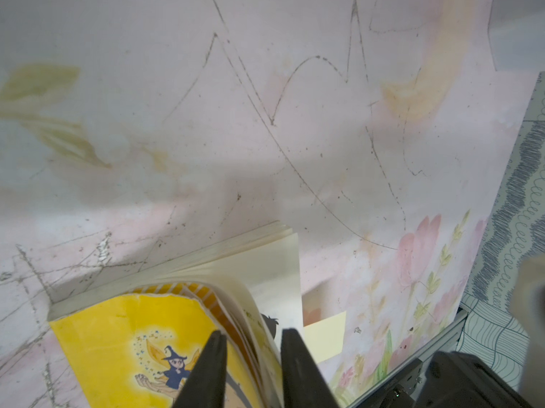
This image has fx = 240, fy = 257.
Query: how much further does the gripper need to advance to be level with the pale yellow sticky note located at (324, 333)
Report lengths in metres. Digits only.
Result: 0.110
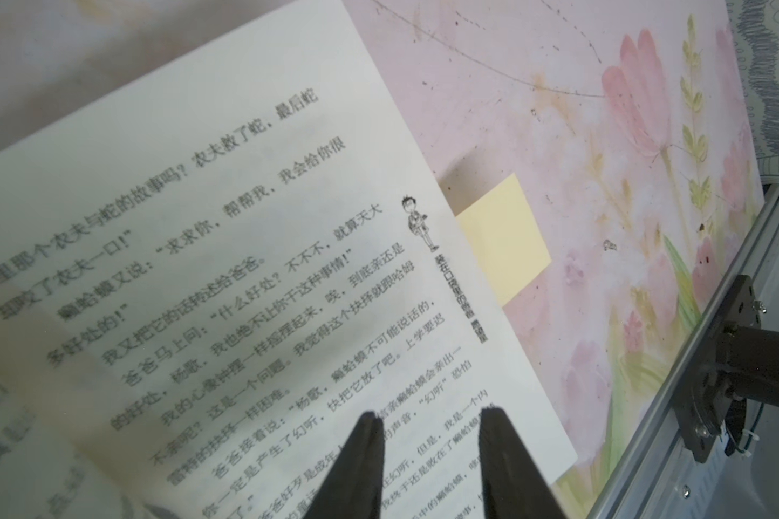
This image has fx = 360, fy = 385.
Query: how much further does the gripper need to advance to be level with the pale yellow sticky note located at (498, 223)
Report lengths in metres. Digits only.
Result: 0.092
